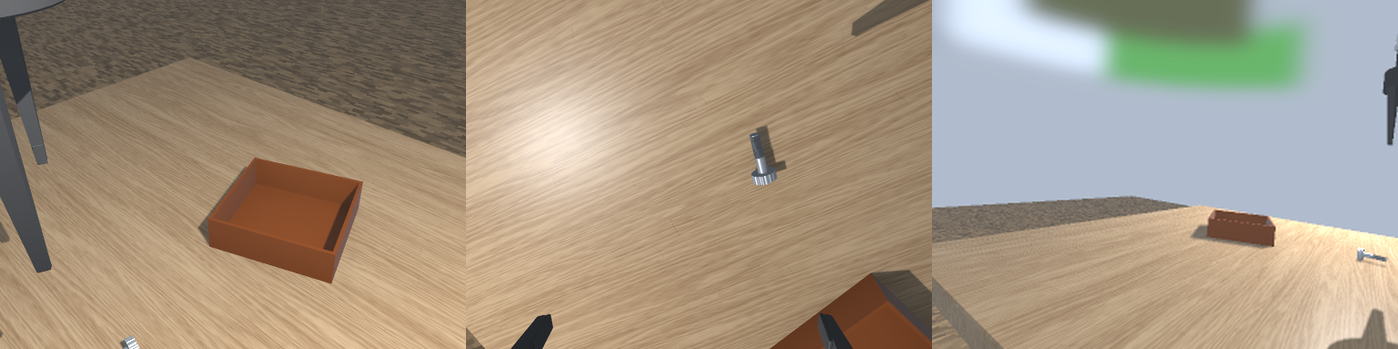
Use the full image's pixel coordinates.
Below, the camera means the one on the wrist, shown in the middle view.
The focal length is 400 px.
What lateral offset do the fingertips have to make up to be aligned with the bolt (m)?
Right: 0.059 m
How much further along its pointing direction must the tool tip go to reach the level of the bolt (m)?
0.226 m
